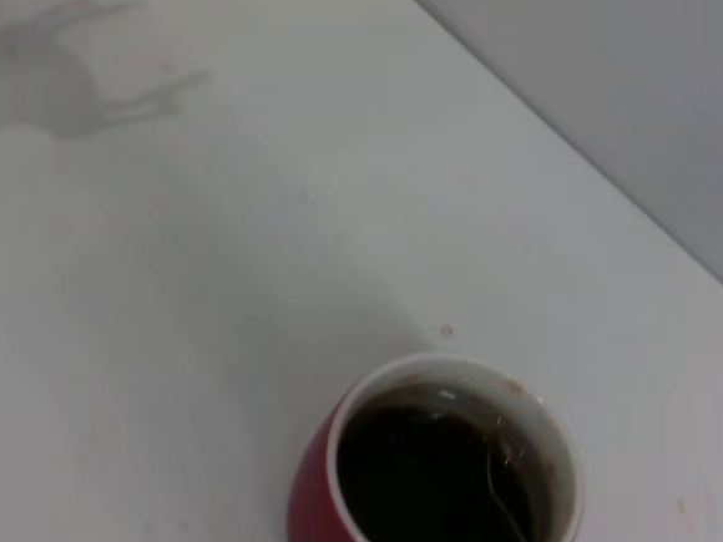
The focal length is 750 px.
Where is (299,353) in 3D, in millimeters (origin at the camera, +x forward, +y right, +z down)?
(336, -27, 37)

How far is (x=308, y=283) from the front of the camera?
0.36 m

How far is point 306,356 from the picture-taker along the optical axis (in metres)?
0.34

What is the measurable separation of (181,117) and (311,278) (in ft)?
0.39

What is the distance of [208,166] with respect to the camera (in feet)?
1.27

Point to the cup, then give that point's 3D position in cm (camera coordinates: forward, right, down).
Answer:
(332,512), at (21.8, -0.8, 7.0)

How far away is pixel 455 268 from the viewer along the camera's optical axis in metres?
0.38

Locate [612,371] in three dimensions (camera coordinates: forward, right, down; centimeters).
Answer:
(35.9, 12.0, 4.8)

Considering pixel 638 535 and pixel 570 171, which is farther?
pixel 570 171

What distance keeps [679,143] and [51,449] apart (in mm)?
317

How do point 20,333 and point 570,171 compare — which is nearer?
point 20,333

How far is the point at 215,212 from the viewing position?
371 millimetres

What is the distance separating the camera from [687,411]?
0.35 metres

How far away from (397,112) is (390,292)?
0.12 metres

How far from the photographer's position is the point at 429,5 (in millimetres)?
482

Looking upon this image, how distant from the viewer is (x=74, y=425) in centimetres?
30.2

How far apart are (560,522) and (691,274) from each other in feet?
0.72
